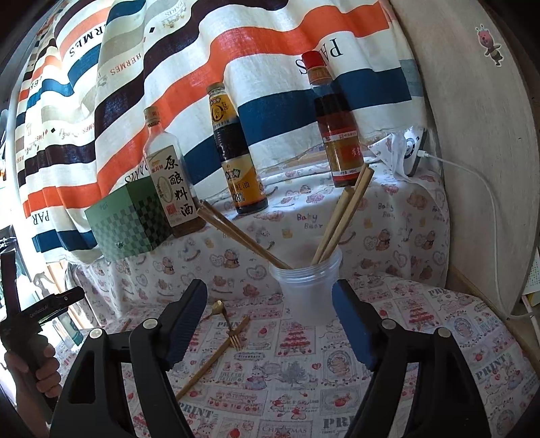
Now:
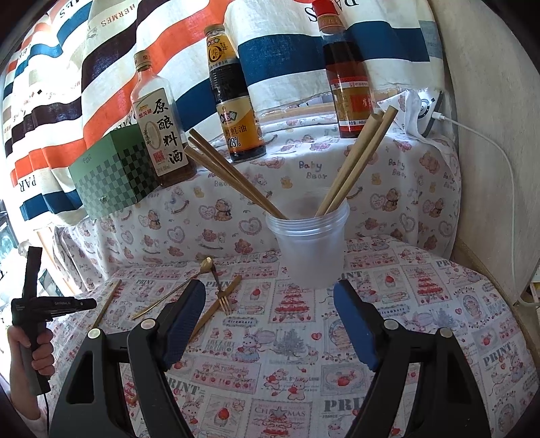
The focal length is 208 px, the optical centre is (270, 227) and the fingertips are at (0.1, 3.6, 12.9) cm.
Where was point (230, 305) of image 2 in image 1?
[240, 343]
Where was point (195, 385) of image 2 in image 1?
[209, 410]
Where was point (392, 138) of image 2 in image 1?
[380, 183]
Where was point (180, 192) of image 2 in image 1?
[192, 242]
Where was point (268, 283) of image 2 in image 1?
[273, 322]
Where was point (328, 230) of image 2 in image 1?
[322, 276]
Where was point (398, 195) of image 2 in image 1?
[389, 235]
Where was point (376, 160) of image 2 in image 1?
[366, 206]
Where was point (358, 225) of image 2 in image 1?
[354, 266]
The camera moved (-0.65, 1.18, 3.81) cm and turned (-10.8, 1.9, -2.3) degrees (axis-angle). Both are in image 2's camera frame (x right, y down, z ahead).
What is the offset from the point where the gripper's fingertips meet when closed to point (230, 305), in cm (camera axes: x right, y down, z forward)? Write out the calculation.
In image 1: (240, 343)
Lens distortion: too large to triangulate
Depth ≈ 25.7 cm
Right of the camera ≈ -5.2 cm
Down from the camera ≈ 10.4 cm
Offset = (right, down, depth) - fingertips = (-5.2, 10.4, 25.7) - (0.1, 3.6, 12.9) = (-5.3, 6.8, 12.8) cm
Between the fingers? no
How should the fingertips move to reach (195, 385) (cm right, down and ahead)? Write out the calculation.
In image 1: (209, 410)
Lens distortion: too large to triangulate
Depth ≈ 15.8 cm
Right of the camera ≈ -7.8 cm
Down from the camera ≈ 16.5 cm
Offset = (right, down, depth) - fingertips = (-7.8, 16.5, 15.8) - (0.1, 3.6, 12.9) = (-7.9, 12.9, 2.9) cm
Between the fingers? no
